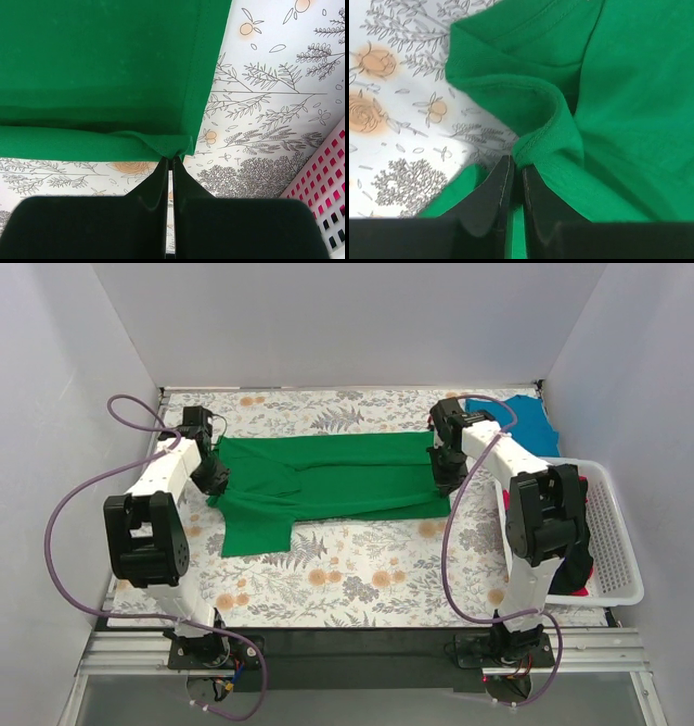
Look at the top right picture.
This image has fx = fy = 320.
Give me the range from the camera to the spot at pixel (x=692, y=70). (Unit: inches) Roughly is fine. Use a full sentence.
The spot at pixel (x=692, y=70) sits 8 in from the camera.

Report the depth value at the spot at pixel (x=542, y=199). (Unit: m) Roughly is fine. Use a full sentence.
Along the camera's viewing axis, the spot at pixel (x=542, y=199) is 0.09 m out.

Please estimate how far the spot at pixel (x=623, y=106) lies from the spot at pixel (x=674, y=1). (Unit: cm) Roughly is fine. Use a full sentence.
The spot at pixel (x=623, y=106) and the spot at pixel (x=674, y=1) are 7 cm apart.

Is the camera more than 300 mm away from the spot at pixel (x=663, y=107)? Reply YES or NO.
NO

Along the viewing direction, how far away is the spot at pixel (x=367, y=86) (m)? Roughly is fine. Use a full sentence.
The spot at pixel (x=367, y=86) lies at roughly 0.19 m from the camera.

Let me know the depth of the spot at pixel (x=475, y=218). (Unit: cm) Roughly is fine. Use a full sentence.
The spot at pixel (x=475, y=218) is at a depth of 8 cm.

